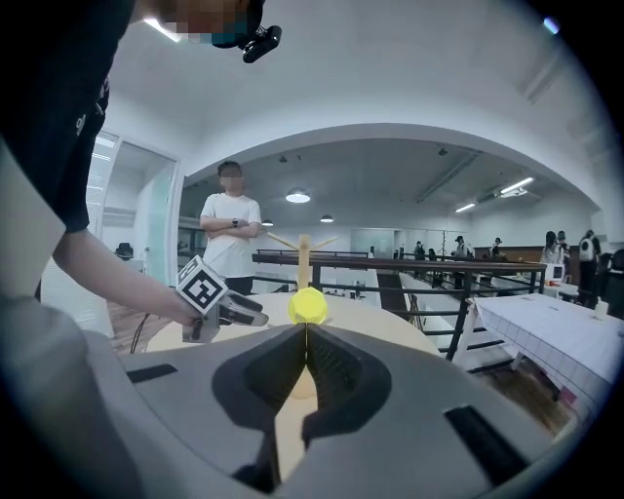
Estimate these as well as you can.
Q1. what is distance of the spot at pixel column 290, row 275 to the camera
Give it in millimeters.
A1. 6155 mm

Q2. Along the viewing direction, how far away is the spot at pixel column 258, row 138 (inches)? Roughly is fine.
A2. 52 in

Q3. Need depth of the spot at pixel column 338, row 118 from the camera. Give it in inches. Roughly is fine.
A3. 42 in

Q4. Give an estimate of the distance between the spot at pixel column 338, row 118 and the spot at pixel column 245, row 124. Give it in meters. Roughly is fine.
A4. 1.17 m

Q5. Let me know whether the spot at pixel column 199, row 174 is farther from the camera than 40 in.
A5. Yes

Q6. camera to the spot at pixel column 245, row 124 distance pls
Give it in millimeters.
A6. 1397 mm

